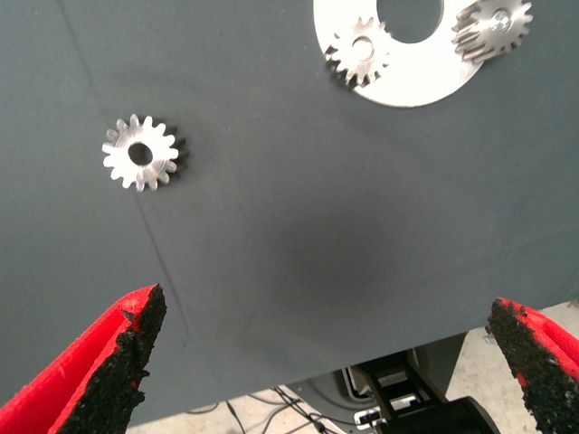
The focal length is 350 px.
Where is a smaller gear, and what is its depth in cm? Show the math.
Pixel: (139, 149)
Edge pixels: (105, 152), (177, 152)
Span in pixels = 177 - 105 = 72 px
True span ≈ 5.1 cm
Depth = focal length · true span / span in pixels = 350 · 5.1 / 72 = 24.8 cm
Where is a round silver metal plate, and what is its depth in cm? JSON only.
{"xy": [425, 71], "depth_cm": 26.1}
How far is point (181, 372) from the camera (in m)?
0.317
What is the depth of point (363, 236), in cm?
29.7
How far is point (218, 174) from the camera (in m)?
0.274
